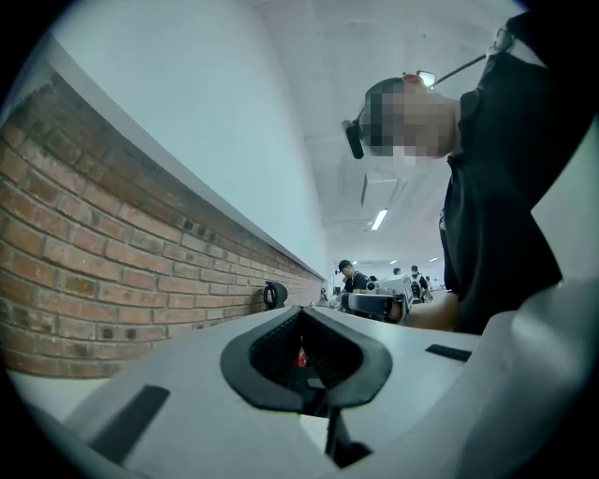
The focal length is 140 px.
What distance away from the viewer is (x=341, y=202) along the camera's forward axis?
10.454 ft

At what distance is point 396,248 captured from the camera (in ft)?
14.713

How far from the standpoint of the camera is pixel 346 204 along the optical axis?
3232mm

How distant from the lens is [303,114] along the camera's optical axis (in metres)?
1.412

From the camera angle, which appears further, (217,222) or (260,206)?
(260,206)

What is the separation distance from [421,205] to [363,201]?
2167 mm

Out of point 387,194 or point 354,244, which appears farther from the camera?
point 354,244

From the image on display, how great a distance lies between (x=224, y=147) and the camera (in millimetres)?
444

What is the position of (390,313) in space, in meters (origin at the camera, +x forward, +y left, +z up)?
(0.217, -0.172, -0.142)

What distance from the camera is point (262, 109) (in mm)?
682

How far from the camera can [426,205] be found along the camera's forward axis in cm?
309.9

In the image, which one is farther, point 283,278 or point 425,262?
point 425,262

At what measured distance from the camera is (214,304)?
1.831ft

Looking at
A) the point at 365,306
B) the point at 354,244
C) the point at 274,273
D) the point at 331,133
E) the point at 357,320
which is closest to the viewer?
the point at 357,320

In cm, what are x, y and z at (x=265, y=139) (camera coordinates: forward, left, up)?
(74.5, 20.1, 59.5)

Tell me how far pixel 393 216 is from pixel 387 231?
0.613 m

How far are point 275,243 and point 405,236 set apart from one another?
4.934 meters

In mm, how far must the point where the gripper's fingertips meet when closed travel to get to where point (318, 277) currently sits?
3563

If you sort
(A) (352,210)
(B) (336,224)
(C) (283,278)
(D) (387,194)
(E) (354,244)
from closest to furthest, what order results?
(C) (283,278) < (D) (387,194) < (A) (352,210) < (B) (336,224) < (E) (354,244)

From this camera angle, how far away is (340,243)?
16.066ft

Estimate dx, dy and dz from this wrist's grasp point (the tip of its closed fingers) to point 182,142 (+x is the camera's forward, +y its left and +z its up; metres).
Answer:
(0.172, 0.334, 0.320)

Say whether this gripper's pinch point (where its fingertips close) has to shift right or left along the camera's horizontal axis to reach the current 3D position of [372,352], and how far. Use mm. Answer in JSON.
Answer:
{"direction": "right", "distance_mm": 25}

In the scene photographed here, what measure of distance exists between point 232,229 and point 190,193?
0.289 metres

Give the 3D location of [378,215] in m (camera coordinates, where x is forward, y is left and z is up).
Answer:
(3.143, -1.940, 0.538)

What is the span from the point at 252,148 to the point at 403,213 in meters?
4.455

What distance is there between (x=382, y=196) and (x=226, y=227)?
267.3cm

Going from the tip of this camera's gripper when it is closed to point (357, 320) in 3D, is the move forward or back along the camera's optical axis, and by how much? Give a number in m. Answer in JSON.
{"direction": "back", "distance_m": 0.028}
